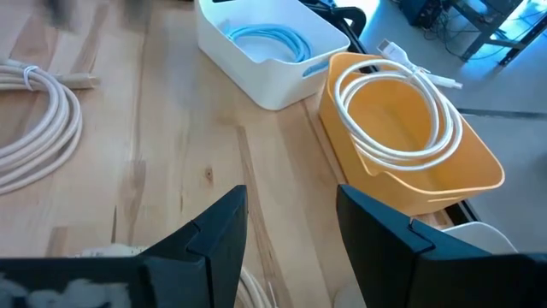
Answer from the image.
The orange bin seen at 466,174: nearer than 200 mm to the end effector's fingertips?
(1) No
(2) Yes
(1)
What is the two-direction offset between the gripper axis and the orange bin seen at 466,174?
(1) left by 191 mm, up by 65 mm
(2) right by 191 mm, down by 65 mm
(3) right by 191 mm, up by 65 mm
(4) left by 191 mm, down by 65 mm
(2)
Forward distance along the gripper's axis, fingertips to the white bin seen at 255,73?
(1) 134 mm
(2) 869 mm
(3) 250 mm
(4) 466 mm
(3)
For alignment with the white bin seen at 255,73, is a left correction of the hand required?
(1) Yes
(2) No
(1)
